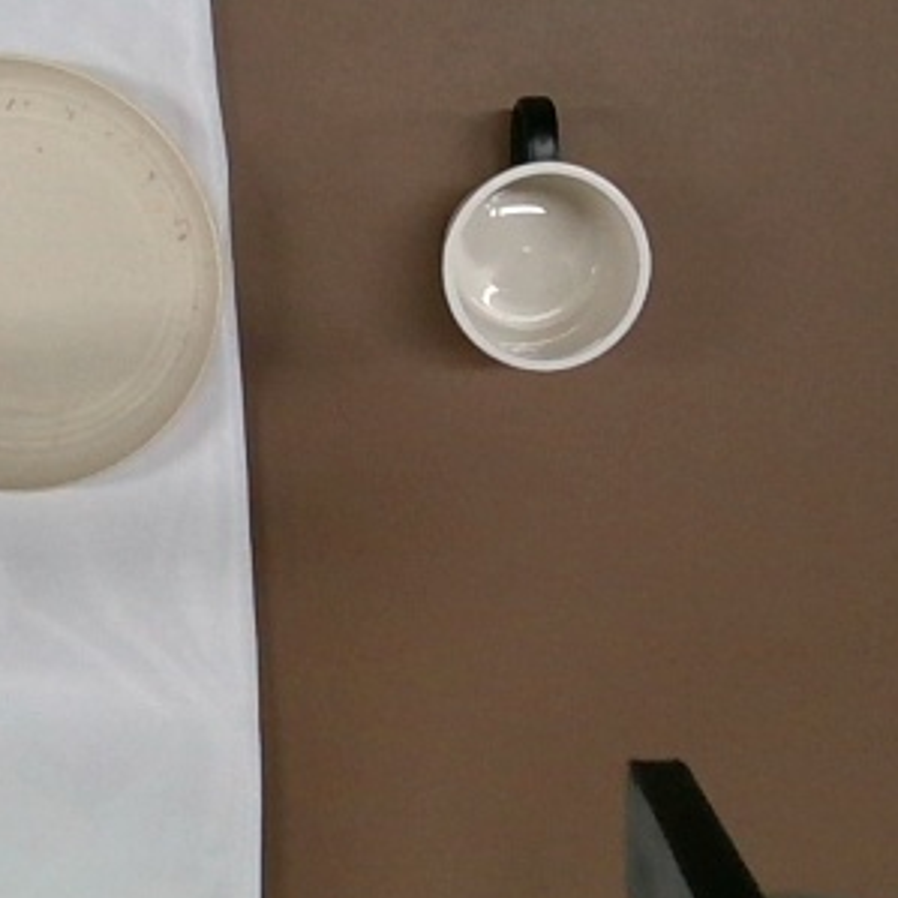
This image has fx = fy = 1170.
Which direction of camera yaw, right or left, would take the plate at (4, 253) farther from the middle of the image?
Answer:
right
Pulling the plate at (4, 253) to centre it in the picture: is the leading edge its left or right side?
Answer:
right
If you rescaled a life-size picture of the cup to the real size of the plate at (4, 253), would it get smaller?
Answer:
no
